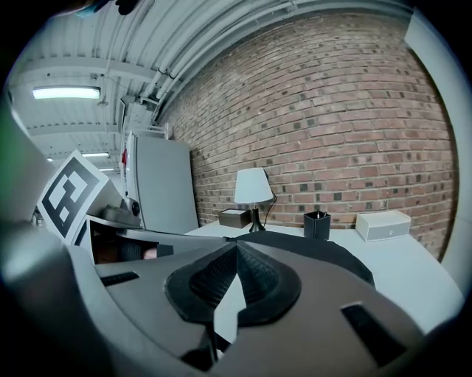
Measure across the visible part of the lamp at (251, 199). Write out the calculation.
Real span ≈ 17.5 cm
Edges: (234, 199), (268, 199)
Span in pixels = 268 - 234 = 34 px
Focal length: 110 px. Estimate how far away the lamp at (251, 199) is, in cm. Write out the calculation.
Depth = focal length · real span / span in pixels = 110 · 17.5 / 34 = 56.6 cm
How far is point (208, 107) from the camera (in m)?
0.95
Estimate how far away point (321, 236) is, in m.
0.39
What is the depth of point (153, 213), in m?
0.75
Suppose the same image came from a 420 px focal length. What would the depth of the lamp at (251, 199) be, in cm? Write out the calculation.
Depth = focal length · real span / span in pixels = 420 · 17.5 / 34 = 216.2 cm
